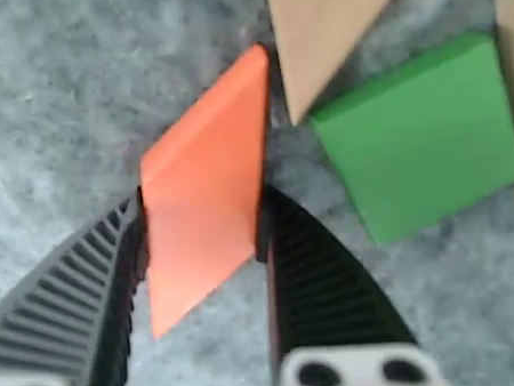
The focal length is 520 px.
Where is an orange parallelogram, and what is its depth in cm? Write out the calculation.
Location: (202, 193)
Opposite edges: (141, 185), (259, 195)
Apparent size = √((259 - 141)² + (195 - 185)²) = 118 px
Physical size ≈ 2.5 cm
Distance from the camera = focal length × physical size / apparent size = 520 × 2.5 / 118 = 11.0 cm
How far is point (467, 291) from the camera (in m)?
0.135
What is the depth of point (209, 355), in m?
0.143
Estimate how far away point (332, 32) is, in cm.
9.3
